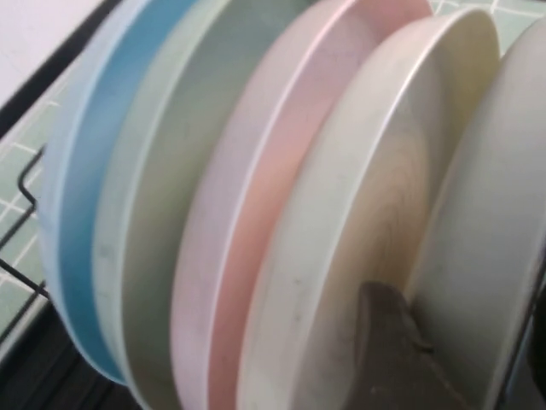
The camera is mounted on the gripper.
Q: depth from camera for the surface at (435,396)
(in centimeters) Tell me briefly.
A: From the viewpoint of this photo, the surface at (435,396) is 6.7 cm away.
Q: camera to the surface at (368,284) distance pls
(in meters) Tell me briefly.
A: Along the camera's viewing axis, the surface at (368,284) is 0.113 m out.
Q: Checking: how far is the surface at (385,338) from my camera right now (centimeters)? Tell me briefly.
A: The depth of the surface at (385,338) is 8.5 cm.
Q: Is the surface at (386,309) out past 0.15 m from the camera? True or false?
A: False.
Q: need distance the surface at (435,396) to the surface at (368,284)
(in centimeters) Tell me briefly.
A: distance from the surface at (435,396) to the surface at (368,284) is roughly 4.7 cm
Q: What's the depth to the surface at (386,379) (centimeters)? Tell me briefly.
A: From the lens, the surface at (386,379) is about 7.2 cm away.
